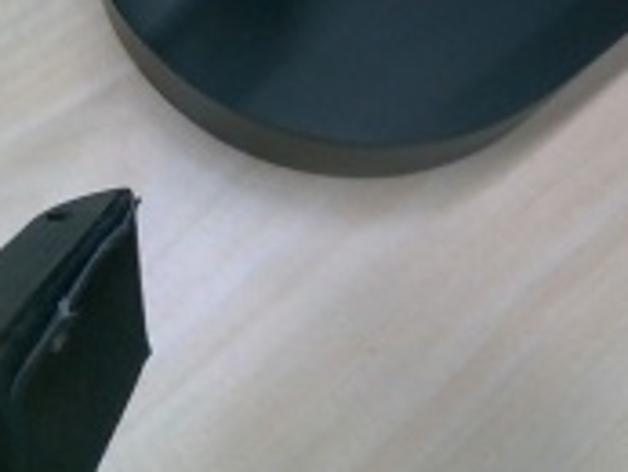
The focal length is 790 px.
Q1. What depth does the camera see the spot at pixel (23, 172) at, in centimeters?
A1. About 20.8cm.

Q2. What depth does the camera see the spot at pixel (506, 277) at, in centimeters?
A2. About 21.4cm.

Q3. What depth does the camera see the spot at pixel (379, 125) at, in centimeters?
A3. About 22.0cm.

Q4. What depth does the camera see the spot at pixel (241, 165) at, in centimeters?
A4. About 21.3cm.

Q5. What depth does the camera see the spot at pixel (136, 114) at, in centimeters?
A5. About 21.4cm.

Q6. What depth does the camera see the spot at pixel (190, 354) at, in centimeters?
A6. About 20.3cm.

